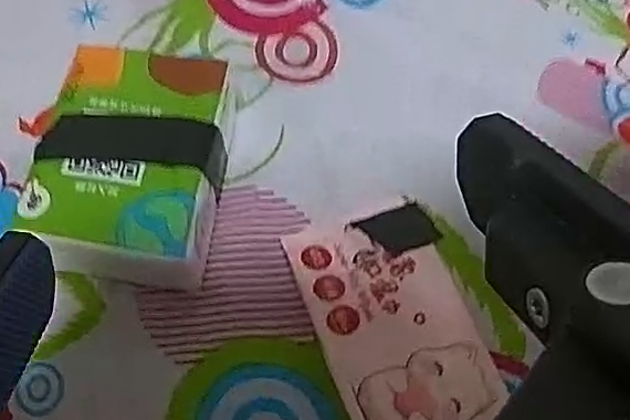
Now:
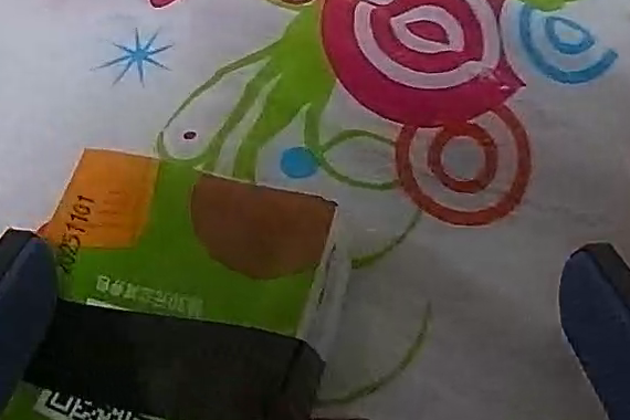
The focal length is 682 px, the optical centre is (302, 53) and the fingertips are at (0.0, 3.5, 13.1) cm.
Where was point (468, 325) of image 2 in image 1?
[306, 135]
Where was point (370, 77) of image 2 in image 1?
[237, 12]
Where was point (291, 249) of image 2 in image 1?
[207, 81]
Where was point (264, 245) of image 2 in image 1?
[192, 80]
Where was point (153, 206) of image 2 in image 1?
[123, 65]
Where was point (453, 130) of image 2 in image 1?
[289, 35]
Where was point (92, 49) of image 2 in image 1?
[57, 13]
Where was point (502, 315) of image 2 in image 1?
[326, 128]
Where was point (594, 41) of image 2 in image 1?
out of view
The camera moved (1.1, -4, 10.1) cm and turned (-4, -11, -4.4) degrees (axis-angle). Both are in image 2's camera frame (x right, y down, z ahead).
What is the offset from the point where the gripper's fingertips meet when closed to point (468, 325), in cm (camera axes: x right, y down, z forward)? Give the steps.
Same point in image 1: (306, 135)
Lens distortion: too large to triangulate
Depth ≈ 12.3 cm
Right of the camera ≈ 3.2 cm
Down from the camera ≈ 5.3 cm
Offset = (right, down, depth) - fingertips = (3.2, 5.3, 12.3) - (0.0, 3.5, 13.1) = (3.2, 1.8, -0.8) cm
Between the fingers? maybe
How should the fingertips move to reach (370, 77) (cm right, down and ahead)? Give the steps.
Same point in image 1: (237, 12)
Lens distortion: small
With the camera's turn undone = (237, 12) rotated by (4, 11, 4.4) degrees = (373, -36)
Parallax in y = -36 - 77 = -113 px
Pixels from centre = -36 - 53 = -89 px
Depth = (focal length × move down - pixels from centre × move ahead) / parallax = (682 × (-4) - (-89) × 10.1) / (-113) = (-2728 - (-898.9)) / (-113) = -1829.1 / (-113) = 16.2 cm
Right of the camera = (x - centre x) × depth / focal length = (370 - 302) × 16.2 / 682 = 1.6 cm
Down from the camera = (y - centre y) × depth / focal length = (77 - 53) × 16.2 / 682 = 0.6 cm
Offset = (right, down, depth) - fingertips = (1.6, 0.6, 16.2) - (0.0, 3.5, 13.1) = (1.6, -2.9, 3.1) cm
Between the fingers? no
